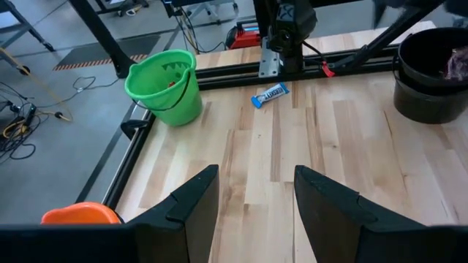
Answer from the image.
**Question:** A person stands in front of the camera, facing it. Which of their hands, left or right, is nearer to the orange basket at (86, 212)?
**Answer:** Right

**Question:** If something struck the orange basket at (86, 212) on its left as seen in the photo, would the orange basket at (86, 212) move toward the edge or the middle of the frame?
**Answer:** The middle

